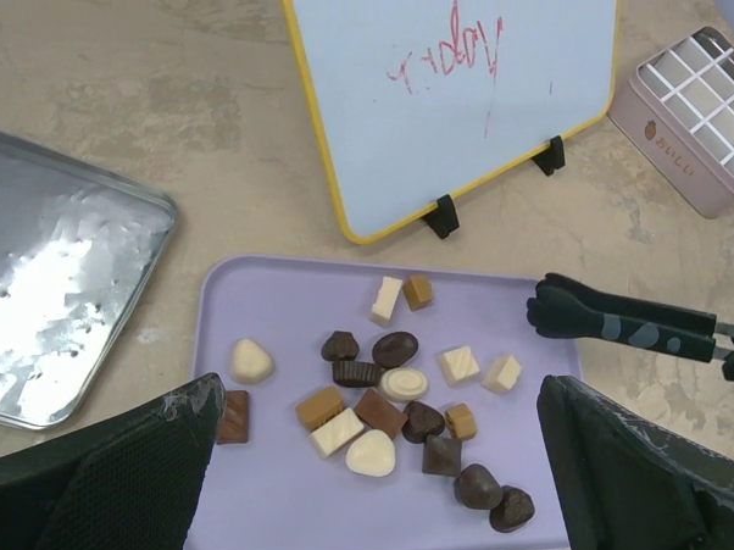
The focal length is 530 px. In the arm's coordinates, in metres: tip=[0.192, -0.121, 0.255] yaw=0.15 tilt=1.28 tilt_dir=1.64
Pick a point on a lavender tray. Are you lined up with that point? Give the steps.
Lavender tray: at (295, 517)
Spot straight below the gripper: (315, 477)
Error right in the picture: about -0.011 m
Error up in the picture: about -0.027 m
Picture right, in the arm's axes = (cos(yaw), sin(yaw)) = (cos(0.15), sin(0.15)) = (0.989, 0.149)
Picture up, in the arm's axes = (-sin(yaw), cos(yaw)) = (-0.149, 0.989)
Move = error right * picture right + error up * picture up = -0.011 * (0.989, 0.149) + (-0.027) * (-0.149, 0.989) = (-0.007, -0.028) m
New position = tip + move = (0.192, -0.121) + (-0.007, -0.028) = (0.185, -0.149) m
Length of the move = sqrt((-0.007)^2 + (-0.028)^2) = 0.029 m
Lined up (within 0.02 m)? 0.029 >= 0.02, so no
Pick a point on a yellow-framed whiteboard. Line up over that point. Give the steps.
Yellow-framed whiteboard: at (449, 82)
Spot straight below the gripper: (315, 477)
Error right in the picture: about 0.069 m
Error up in the picture: about 0.283 m
Picture right, in the arm's axes = (cos(yaw), sin(yaw)) = (cos(0.15), sin(0.15)) = (0.989, 0.149)
Picture up, in the arm's axes = (-sin(yaw), cos(yaw)) = (-0.149, 0.989)
Move = error right * picture right + error up * picture up = 0.069 * (0.989, 0.149) + 0.283 * (-0.149, 0.989) = (0.026, 0.290) m
New position = tip + move = (0.192, -0.121) + (0.026, 0.290) = (0.218, 0.169) m
Length of the move = sqrt(0.026^2 + 0.290^2) = 0.291 m
Lined up before moving (within 0.02 m)? 0.291 >= 0.02, so no
